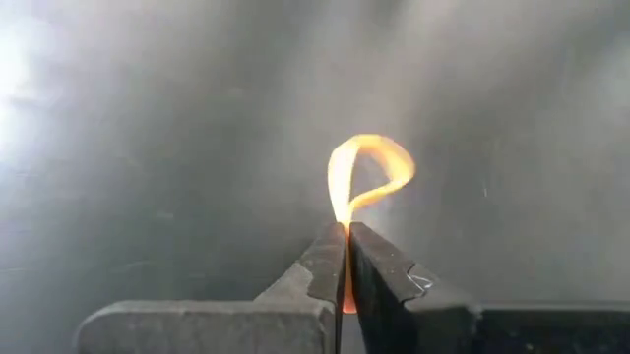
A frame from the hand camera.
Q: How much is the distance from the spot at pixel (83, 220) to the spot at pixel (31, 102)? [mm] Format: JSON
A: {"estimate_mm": 72}
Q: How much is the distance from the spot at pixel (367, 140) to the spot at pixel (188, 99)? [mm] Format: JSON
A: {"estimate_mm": 101}
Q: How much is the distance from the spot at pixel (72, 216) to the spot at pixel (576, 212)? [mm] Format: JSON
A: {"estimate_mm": 269}
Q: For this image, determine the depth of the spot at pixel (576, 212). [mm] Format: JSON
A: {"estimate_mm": 179}
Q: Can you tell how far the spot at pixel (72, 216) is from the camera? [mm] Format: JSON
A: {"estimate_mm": 156}
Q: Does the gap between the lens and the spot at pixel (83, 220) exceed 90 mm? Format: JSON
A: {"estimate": true}
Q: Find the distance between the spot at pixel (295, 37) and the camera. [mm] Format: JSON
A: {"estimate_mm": 188}
